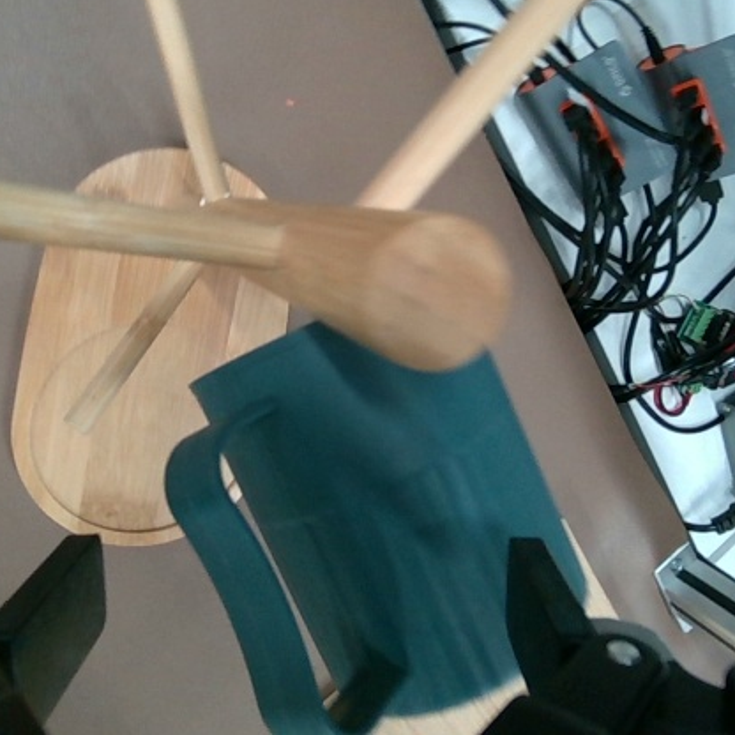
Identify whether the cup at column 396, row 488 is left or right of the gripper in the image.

right

